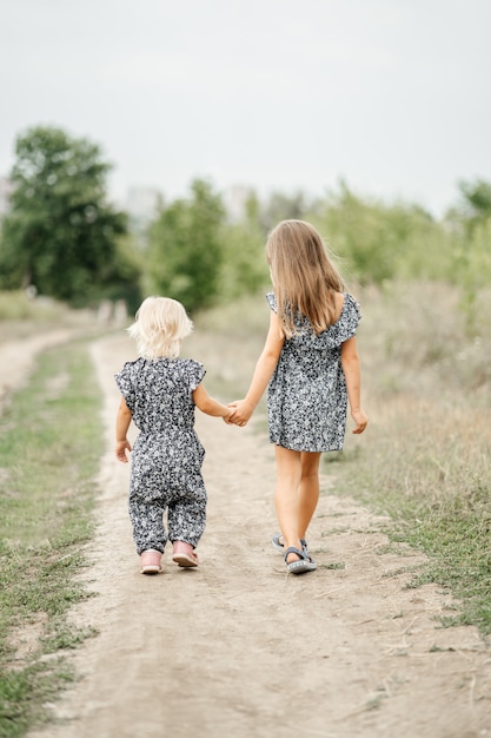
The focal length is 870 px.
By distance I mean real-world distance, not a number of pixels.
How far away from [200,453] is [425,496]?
2148mm

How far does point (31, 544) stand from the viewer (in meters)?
6.43

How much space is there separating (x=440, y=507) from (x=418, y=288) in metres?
11.4

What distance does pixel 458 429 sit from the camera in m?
8.30

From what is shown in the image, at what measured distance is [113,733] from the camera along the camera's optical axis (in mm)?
3146

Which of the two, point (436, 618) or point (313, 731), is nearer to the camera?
point (313, 731)

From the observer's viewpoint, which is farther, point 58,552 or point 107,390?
point 107,390

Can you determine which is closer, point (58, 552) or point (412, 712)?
point (412, 712)

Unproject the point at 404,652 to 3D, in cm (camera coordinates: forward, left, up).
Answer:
(391, -72, -128)

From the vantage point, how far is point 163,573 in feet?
17.3

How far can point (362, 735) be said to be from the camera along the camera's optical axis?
3191 mm

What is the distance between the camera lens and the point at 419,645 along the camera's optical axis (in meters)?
4.00

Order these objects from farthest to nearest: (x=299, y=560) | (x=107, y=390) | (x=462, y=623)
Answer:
(x=107, y=390) > (x=299, y=560) > (x=462, y=623)

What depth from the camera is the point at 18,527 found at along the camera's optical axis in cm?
699

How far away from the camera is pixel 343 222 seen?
3325 cm

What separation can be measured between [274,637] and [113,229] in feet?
194

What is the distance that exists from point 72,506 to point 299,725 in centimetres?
460

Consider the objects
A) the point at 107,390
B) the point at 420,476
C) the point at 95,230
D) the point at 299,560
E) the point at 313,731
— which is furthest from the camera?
the point at 95,230

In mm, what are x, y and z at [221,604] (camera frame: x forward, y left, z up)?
(4660, 126, -1260)

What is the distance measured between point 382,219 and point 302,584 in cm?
3223

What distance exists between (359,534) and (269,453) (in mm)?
3715

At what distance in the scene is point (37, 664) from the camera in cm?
386

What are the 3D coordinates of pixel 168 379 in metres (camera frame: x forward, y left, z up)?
(5.27, 0.46, -0.06)
